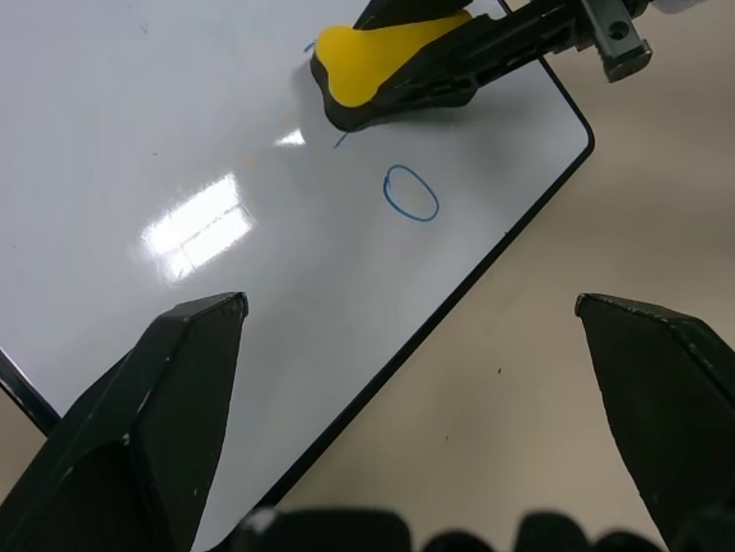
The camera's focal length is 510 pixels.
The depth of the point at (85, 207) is 15 centimeters.
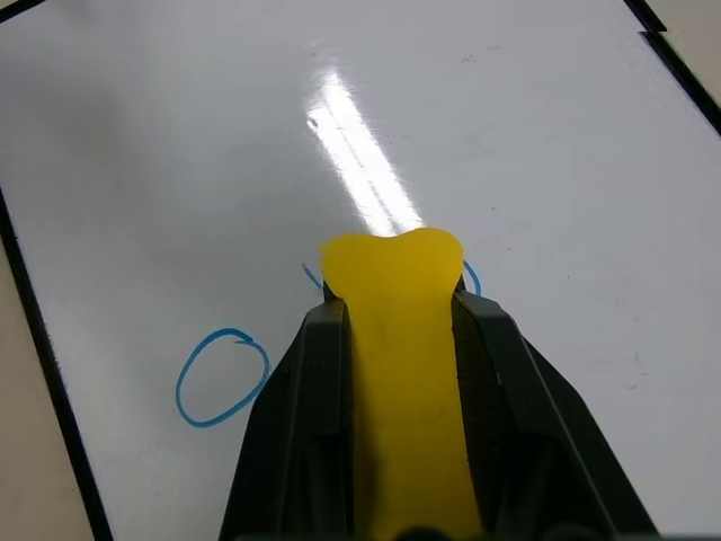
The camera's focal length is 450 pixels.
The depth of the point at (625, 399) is 12 centimeters.
